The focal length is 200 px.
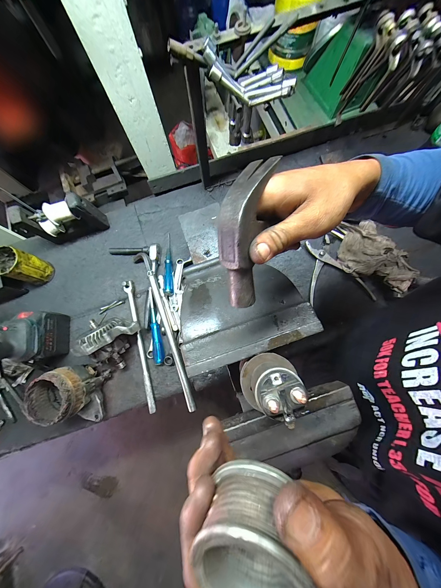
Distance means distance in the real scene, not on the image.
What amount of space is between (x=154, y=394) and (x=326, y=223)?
1.787ft

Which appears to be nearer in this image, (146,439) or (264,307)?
(264,307)

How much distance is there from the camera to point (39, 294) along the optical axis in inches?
23.52

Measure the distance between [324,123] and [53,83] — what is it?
6.046 ft

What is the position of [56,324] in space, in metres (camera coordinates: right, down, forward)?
(-0.425, 0.078, 0.526)

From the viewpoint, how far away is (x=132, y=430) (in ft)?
3.885

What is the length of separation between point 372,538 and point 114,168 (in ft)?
3.540

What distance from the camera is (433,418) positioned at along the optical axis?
0.678ft

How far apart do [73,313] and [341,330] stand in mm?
741

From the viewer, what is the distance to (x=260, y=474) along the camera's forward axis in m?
0.114

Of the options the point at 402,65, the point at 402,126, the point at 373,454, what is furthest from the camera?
the point at 402,126

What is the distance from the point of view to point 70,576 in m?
1.110

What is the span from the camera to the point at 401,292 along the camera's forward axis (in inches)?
20.63

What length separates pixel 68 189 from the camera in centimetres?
80.4

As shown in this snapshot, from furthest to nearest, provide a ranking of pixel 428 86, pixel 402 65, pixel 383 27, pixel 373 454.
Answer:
pixel 428 86
pixel 402 65
pixel 383 27
pixel 373 454

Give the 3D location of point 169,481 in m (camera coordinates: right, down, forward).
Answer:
(-0.283, 1.052, 1.138)

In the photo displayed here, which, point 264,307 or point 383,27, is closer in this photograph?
point 264,307

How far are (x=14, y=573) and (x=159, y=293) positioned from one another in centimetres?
192.1

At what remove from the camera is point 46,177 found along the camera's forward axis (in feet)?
5.881

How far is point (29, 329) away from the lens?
45.6 centimetres

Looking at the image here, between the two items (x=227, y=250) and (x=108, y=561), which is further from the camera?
(x=108, y=561)

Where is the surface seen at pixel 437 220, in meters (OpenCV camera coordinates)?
(0.270, -0.091, 0.253)
